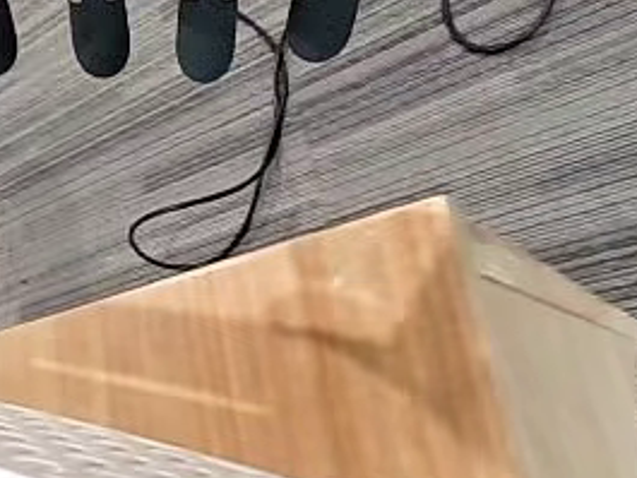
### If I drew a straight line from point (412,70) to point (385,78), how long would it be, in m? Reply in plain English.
A string stretched from point (412,70) to point (385,78) would measure 0.024 meters.

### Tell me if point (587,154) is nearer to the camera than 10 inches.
no

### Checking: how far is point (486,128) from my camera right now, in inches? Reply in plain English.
The range from the camera to point (486,128) is 27.8 inches.

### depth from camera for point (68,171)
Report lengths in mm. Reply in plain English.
In camera coordinates, point (68,171) has a depth of 864 millimeters.

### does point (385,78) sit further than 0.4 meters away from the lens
yes

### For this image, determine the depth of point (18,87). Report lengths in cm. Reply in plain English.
From the lens, point (18,87) is about 92.2 centimeters away.

